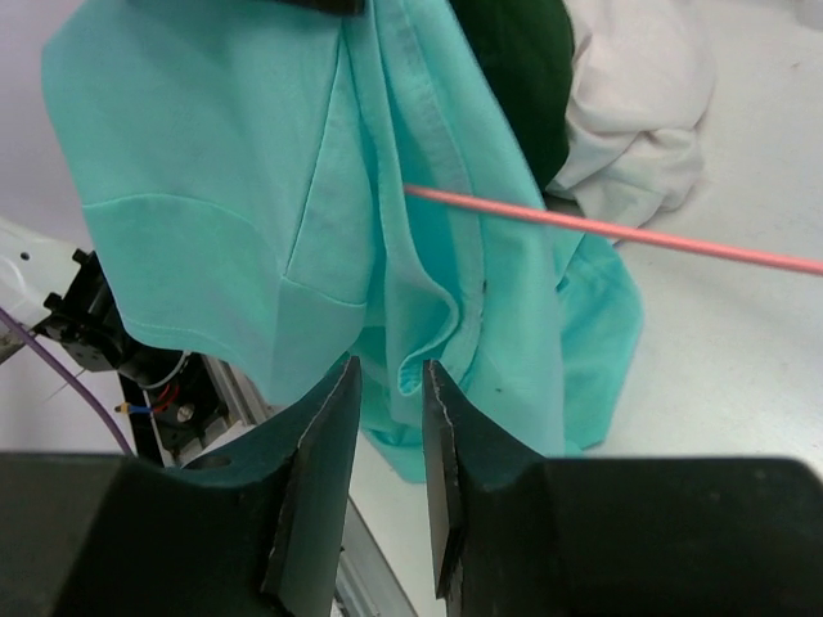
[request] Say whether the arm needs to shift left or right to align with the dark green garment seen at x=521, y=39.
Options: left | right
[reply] right
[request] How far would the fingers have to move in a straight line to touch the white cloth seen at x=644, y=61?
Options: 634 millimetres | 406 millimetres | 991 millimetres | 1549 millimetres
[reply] 406 millimetres
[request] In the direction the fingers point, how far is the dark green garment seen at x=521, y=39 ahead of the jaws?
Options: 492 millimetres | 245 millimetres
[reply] 245 millimetres
